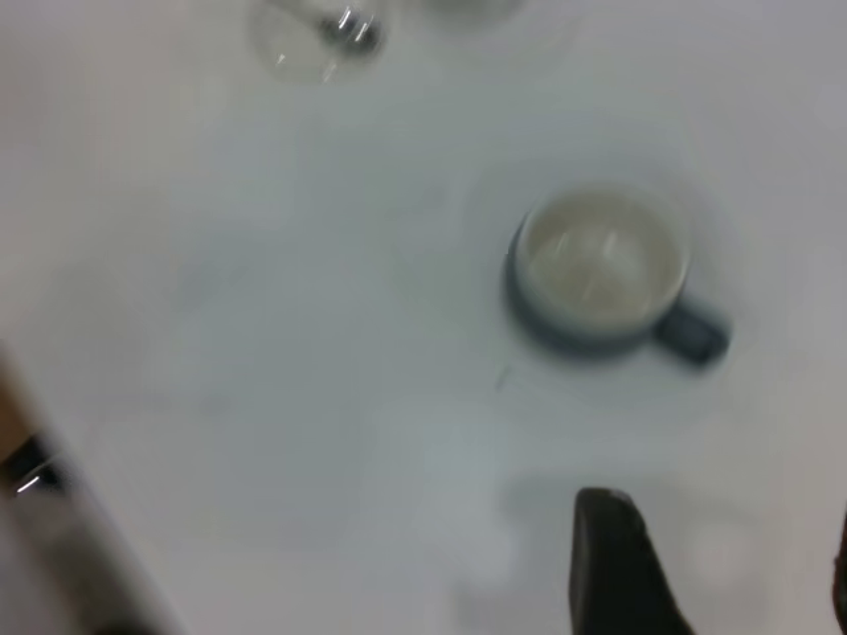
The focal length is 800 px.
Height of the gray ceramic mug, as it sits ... 3.5in
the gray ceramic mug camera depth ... 15.0in
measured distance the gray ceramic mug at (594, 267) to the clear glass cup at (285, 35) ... 10.2in
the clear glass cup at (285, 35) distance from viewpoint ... 19.9in
